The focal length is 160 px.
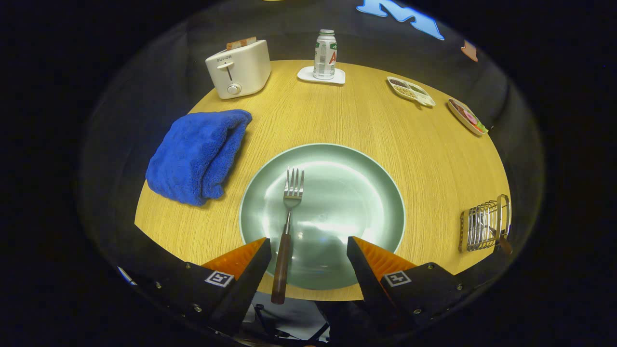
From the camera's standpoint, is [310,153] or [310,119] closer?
[310,153]

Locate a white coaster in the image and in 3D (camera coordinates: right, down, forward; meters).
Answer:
(307, 75), at (-0.016, -0.339, 0.363)

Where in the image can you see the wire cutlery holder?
(485, 224)

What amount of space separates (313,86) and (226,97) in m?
0.226

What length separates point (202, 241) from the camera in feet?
0.561

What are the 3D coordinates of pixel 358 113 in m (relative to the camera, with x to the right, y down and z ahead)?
(0.096, -0.150, 0.295)

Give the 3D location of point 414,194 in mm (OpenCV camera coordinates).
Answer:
(168, 36, 216)

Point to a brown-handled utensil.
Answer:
(501, 241)

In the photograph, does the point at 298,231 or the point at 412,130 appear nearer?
the point at 298,231

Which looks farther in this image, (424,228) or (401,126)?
(401,126)

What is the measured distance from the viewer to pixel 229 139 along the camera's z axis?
196mm

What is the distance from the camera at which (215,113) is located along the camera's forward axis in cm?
19.5

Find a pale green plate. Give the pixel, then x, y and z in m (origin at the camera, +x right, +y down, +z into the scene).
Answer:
(356, 192), at (0.060, 0.026, 0.206)

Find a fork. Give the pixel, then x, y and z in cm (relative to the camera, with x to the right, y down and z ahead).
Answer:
[285, 232], at (-3.3, 7.7, 17.2)

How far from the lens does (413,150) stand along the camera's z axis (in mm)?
257

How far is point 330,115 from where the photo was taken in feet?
0.946

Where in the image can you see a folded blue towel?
(197, 154)

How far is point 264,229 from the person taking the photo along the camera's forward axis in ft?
0.584

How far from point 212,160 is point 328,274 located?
223mm

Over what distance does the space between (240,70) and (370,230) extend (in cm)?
41.7

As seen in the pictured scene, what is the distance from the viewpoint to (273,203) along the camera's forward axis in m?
0.195

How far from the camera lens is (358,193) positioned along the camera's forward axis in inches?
8.08

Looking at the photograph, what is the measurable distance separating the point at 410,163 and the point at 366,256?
219mm
